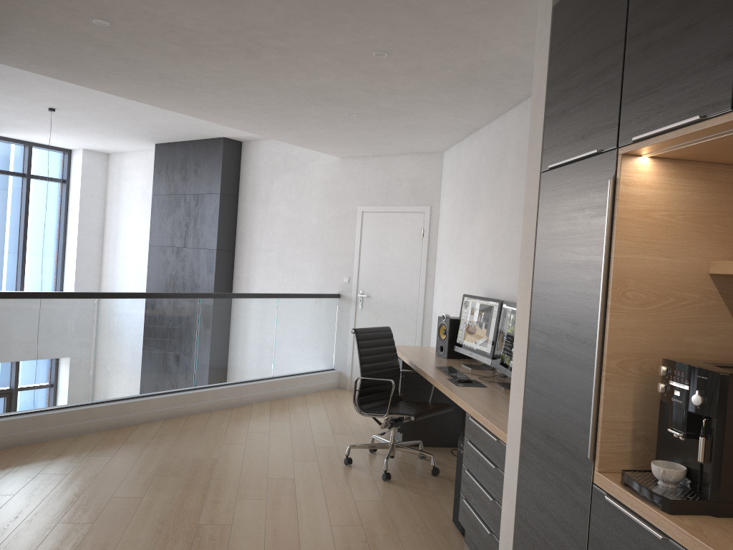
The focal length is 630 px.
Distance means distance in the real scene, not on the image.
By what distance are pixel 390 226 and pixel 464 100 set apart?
260cm

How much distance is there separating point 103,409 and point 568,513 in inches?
157

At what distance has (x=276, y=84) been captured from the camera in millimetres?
4528

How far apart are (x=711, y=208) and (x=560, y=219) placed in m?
0.53

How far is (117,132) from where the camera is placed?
27.8 feet

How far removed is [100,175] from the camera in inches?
410

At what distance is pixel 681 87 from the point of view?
1740mm

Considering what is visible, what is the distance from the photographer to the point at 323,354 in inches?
289

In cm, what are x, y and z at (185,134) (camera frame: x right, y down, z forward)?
(-237, -184, 829)

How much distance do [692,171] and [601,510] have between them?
1.13 metres

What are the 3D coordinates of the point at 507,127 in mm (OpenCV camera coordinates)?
(1068, -1117, 4820)

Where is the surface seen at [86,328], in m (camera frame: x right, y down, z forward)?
(-2.20, 0.42, 5.00)

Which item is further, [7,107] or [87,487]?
[7,107]

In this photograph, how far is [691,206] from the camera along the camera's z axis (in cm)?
207

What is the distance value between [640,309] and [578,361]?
0.29 metres

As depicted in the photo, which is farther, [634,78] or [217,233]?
[217,233]

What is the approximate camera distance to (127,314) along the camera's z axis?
5278 millimetres

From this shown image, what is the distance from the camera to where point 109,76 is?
15.2 feet

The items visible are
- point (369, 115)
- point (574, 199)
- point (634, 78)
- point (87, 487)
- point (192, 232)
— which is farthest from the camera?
point (192, 232)

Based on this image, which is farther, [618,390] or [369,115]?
[369,115]

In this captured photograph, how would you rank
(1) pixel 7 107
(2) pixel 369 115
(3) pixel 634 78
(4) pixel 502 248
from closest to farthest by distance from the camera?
(3) pixel 634 78 < (4) pixel 502 248 < (2) pixel 369 115 < (1) pixel 7 107

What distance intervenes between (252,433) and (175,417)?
2.66 feet

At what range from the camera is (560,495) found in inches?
89.9
